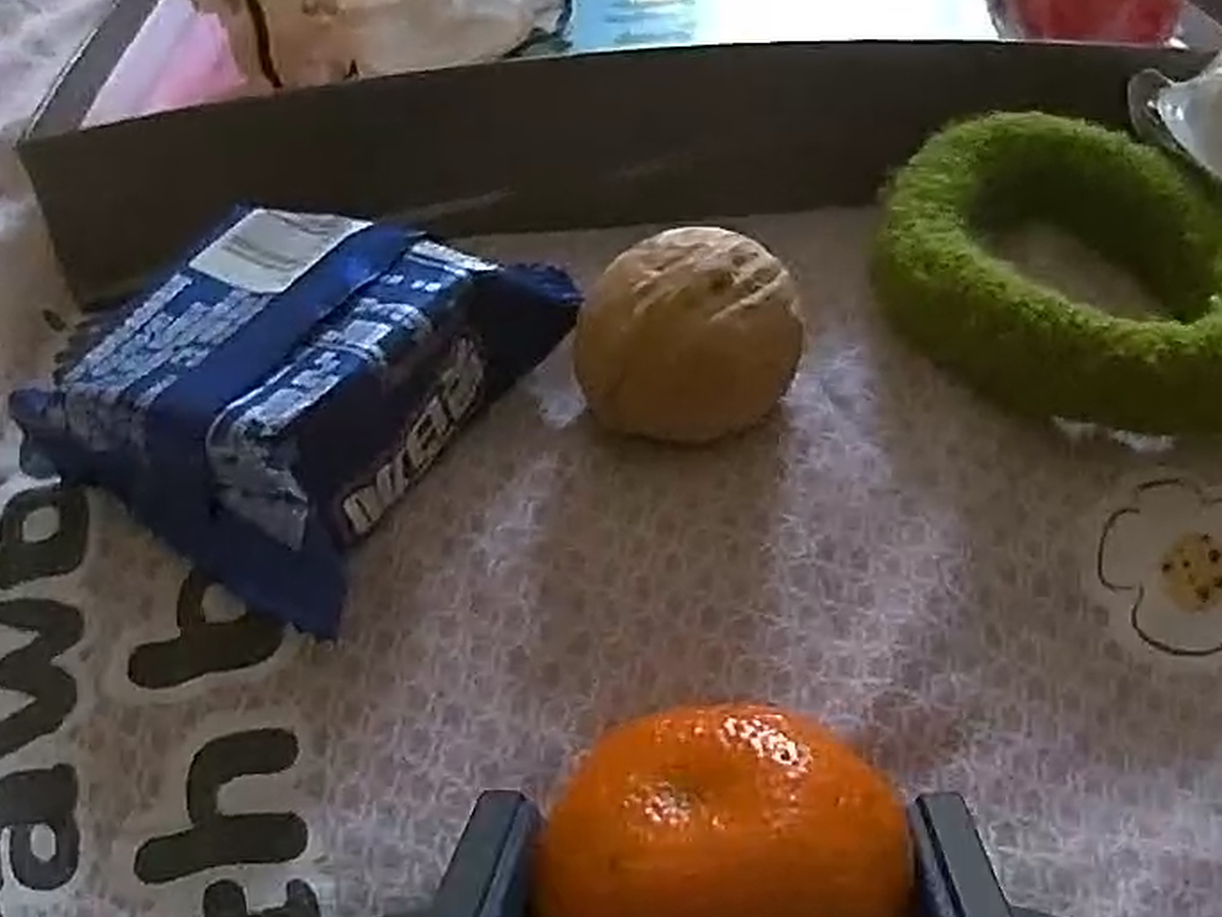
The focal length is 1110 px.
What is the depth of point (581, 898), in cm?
10.1
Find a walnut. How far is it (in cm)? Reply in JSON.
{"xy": [683, 351], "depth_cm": 15.0}
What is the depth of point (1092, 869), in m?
0.12
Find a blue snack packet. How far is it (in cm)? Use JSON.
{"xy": [286, 383], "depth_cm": 13.3}
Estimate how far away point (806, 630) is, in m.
0.14
